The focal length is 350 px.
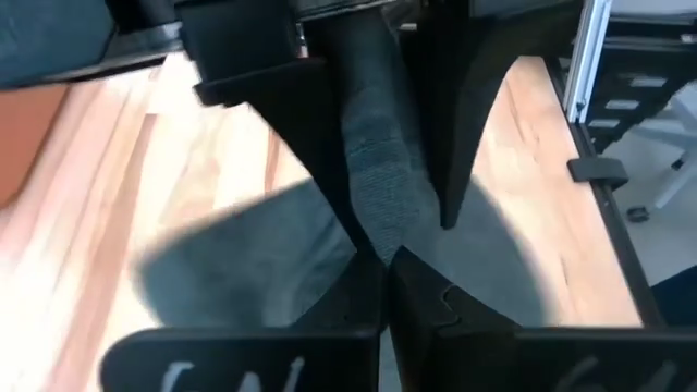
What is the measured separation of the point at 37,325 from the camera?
0.897 feet

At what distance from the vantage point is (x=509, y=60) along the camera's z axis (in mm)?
100

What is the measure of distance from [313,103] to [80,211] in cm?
33.4

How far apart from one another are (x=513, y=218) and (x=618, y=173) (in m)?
0.129

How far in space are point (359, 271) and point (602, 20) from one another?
1.481 feet

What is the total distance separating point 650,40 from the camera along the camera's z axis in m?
0.453

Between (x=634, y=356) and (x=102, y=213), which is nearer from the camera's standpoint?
(x=634, y=356)

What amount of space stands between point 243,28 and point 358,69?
0.038 metres

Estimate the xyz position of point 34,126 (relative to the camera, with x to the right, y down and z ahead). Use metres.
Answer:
(-0.306, -0.070, 0.336)

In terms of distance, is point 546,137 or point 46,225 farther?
point 546,137

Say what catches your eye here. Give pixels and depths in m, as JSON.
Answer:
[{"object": "cloth", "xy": [376, 185], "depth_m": 0.105}]

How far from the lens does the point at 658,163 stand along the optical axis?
1.451m

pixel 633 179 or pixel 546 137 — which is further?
pixel 633 179

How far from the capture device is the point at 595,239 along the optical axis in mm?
336

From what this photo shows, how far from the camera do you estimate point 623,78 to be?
47.3cm

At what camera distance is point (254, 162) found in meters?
0.356

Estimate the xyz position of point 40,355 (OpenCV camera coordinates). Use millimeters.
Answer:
(-235, 118, 264)

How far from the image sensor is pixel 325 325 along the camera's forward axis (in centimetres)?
6.0
